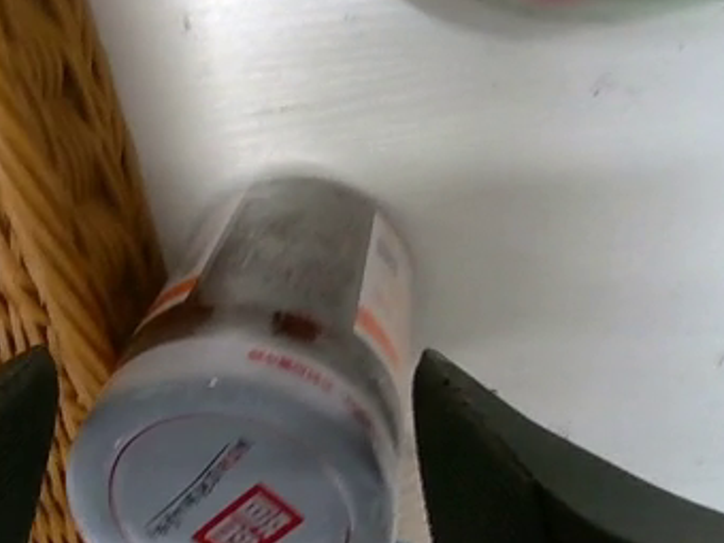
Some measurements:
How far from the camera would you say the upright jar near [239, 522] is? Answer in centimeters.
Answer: I'd say 14.9 cm.
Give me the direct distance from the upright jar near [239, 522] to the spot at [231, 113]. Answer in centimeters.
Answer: Around 10.7 cm, point to point.
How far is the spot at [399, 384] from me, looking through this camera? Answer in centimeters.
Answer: Maybe 16.8 cm.
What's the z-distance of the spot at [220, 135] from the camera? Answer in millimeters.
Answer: About 214 mm from the camera.
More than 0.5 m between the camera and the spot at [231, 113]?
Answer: nope
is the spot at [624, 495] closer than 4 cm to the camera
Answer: nope
